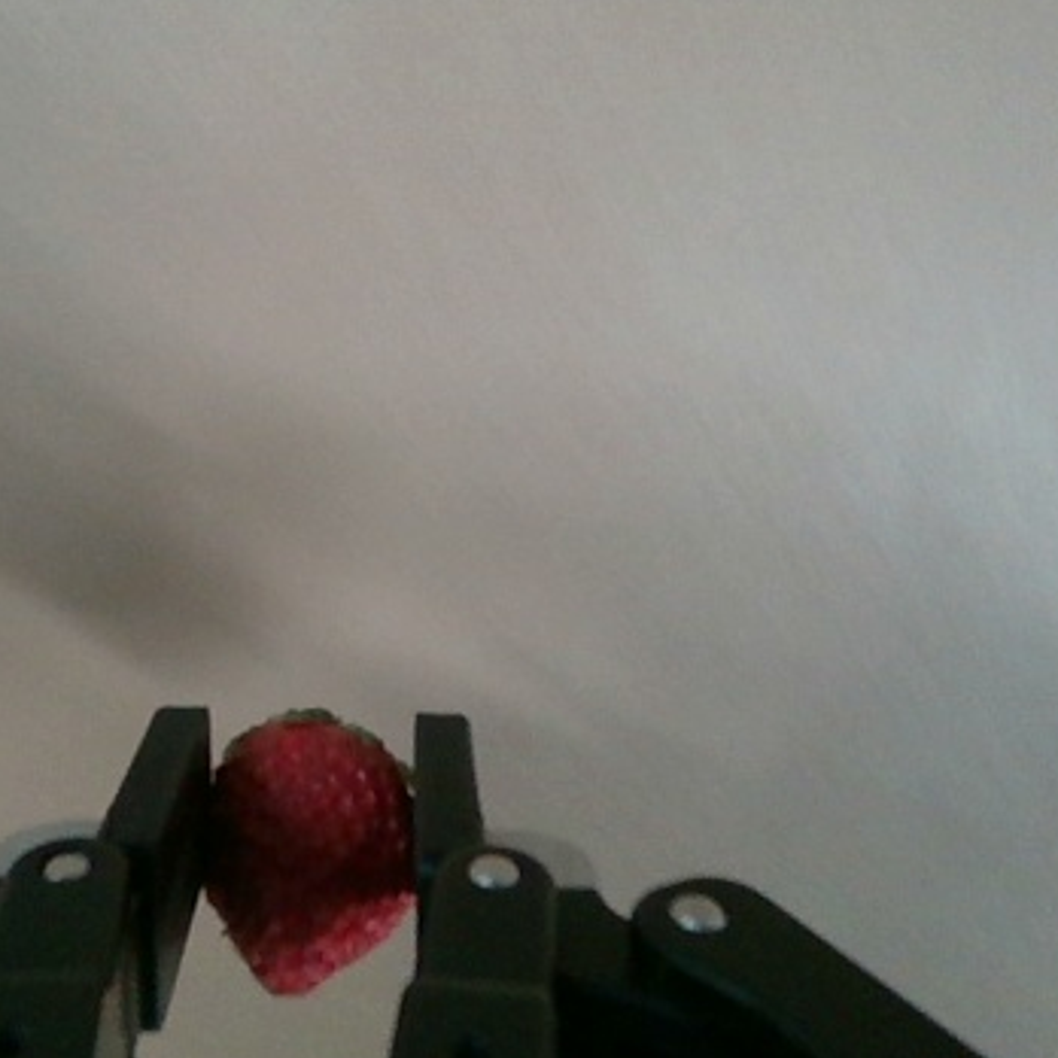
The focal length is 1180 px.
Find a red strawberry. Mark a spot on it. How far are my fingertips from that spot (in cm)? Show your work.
Where the fingertips would meet: at (309, 826), depth ≈ 16.4 cm
Red strawberry: at (305, 871), depth ≈ 14.3 cm
Ahead = object depth - fingertip depth = 14.3 - 16.4 = -2.1 cm
Right of the fingertips ≈ 0.1 cm
Down from the fingertips ≈ -0.2 cm
Total distance = √(ahead² + right² + down²) = √((-2.1)² + 0.1² + (-0.2)²) = 2.1 cm
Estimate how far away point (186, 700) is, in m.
0.221
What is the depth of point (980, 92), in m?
0.202
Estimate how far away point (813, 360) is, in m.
0.210
